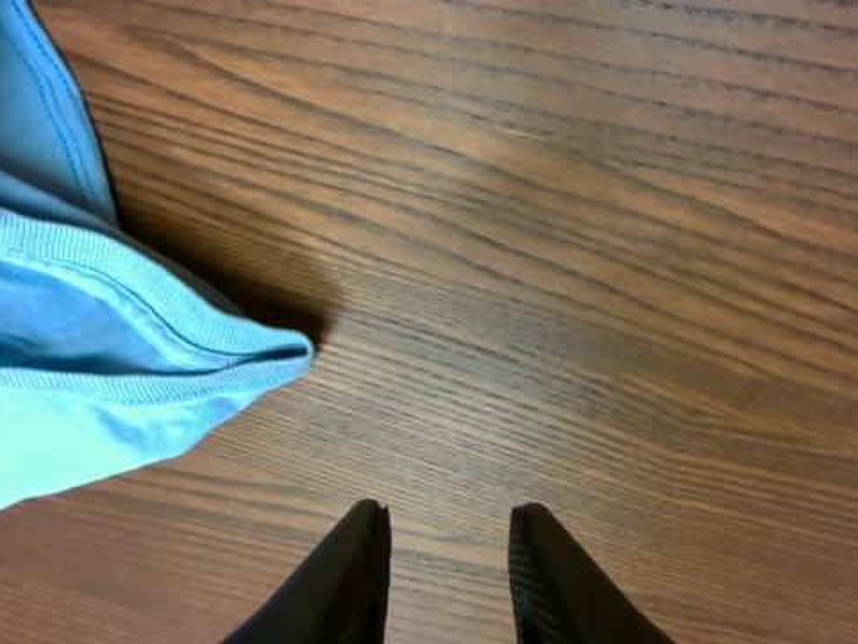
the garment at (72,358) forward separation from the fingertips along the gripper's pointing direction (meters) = 0.10
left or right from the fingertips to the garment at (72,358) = left
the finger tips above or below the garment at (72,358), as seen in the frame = below
